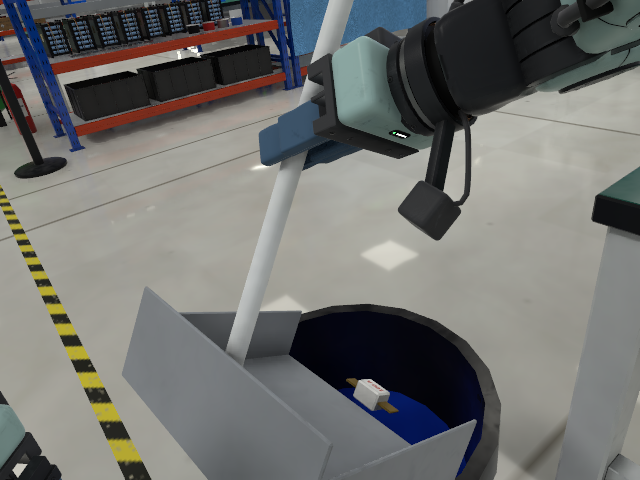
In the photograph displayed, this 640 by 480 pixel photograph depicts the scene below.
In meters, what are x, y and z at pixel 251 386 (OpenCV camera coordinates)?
(-0.052, 0.111, 0.365)

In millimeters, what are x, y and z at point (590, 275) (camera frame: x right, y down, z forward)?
(951, 125, 1692)

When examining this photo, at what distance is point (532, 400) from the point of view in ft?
4.157

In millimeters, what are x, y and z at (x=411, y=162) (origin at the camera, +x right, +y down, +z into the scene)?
(528, -448, 2780)

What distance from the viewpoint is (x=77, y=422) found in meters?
1.381

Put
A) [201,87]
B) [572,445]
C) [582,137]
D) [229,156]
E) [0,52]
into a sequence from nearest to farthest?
[572,445] → [582,137] → [229,156] → [201,87] → [0,52]

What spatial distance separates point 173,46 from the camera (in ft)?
13.033

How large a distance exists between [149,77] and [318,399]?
417.4cm

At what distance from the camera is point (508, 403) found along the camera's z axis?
4.159 ft

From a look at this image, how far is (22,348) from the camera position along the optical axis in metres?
1.705

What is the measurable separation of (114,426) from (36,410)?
0.285 meters

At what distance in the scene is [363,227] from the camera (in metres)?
2.180

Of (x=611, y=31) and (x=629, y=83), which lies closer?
(x=611, y=31)

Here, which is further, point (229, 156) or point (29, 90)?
point (29, 90)

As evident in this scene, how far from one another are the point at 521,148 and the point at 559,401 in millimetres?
1867

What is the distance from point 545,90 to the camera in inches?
10.04

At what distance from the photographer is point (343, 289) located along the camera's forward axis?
1789 mm

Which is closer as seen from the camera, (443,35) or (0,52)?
(443,35)

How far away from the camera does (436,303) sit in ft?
5.435

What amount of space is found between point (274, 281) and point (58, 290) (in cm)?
92.5

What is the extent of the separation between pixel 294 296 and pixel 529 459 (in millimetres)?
933

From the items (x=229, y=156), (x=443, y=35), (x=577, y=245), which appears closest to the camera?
(x=443, y=35)

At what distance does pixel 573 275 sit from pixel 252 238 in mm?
1316
